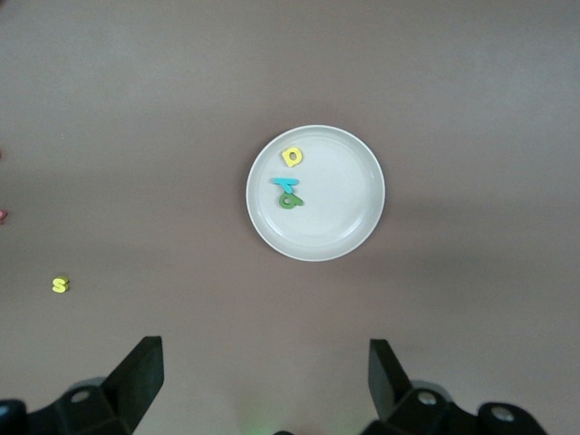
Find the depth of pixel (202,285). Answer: 22.2 inches.
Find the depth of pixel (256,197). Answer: 20.2 inches.
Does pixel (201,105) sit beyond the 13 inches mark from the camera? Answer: Yes.
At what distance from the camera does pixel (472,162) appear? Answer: 20.2 inches.
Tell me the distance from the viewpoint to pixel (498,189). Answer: 20.6 inches.
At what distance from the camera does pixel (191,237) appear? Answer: 21.3 inches.
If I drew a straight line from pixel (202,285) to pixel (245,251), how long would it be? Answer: 3.6 inches.
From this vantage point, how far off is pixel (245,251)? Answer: 21.6 inches.
